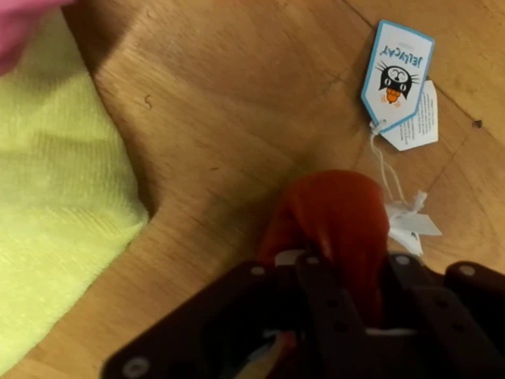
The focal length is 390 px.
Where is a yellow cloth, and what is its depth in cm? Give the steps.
Pixel: (33, 237)
Endpoints: (37, 30), (37, 343)
Apparent size = 343 - 30 = 313 px
True size ≈ 13.6 cm
Distance = focal length · true size / apparent size = 390 · 13.6 / 313 = 16.9 cm
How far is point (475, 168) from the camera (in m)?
0.22
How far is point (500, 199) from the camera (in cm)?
22.9
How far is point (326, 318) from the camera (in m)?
0.09
